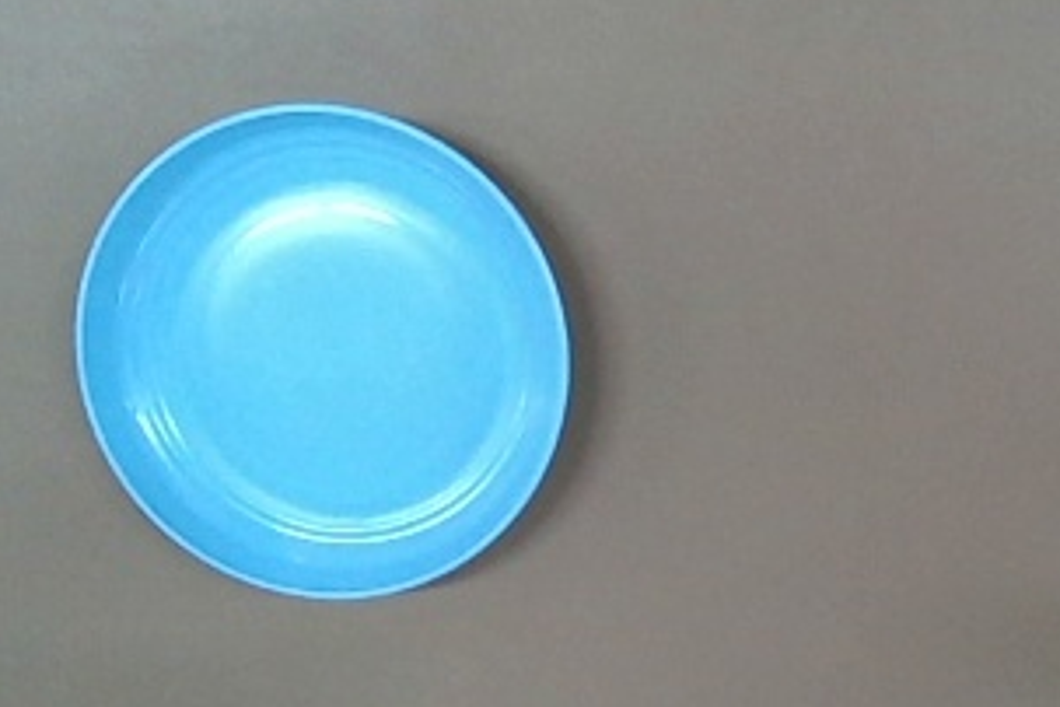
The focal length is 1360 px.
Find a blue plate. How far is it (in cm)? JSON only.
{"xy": [323, 355], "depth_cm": 55.8}
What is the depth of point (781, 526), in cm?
57.1
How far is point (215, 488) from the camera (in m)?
0.566
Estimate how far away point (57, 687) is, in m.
0.596
